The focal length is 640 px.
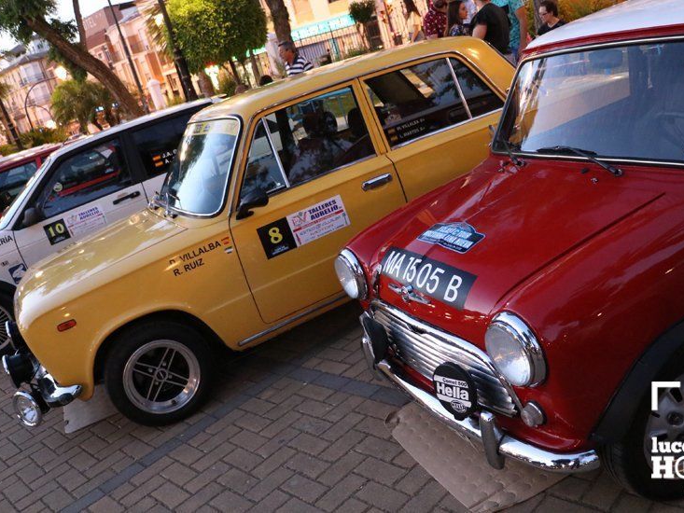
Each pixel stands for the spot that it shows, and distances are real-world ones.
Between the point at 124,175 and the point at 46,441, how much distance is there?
10.1 feet

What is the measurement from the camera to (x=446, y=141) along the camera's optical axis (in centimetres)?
485

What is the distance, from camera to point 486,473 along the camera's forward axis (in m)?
3.10

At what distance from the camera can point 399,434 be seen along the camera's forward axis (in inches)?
142

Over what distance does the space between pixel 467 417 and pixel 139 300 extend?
240cm

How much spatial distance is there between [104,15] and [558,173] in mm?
86862

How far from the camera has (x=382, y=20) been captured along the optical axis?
31.8 metres

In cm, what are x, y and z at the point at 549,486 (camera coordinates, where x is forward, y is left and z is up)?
(294, -96, -107)

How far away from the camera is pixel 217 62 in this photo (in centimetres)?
2198

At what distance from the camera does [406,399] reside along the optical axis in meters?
3.95

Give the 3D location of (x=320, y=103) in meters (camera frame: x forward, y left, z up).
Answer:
(4.69, 0.16, 1.12)

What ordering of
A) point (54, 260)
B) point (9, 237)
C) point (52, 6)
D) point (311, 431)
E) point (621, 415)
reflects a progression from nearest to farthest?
point (621, 415) → point (311, 431) → point (54, 260) → point (9, 237) → point (52, 6)

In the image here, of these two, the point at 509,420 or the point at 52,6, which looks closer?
the point at 509,420

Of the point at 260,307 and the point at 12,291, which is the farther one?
the point at 12,291

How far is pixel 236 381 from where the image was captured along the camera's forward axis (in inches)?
194

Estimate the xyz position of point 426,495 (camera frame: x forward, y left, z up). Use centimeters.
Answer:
(307, -41, -115)

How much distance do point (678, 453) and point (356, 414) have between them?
1.91 meters

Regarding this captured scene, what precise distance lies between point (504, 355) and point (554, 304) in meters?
0.27

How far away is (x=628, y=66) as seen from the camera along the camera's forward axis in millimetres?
3017

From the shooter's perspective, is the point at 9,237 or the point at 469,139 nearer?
the point at 469,139

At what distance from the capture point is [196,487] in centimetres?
379

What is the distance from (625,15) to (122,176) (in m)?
5.43

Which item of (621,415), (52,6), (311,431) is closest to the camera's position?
(621,415)
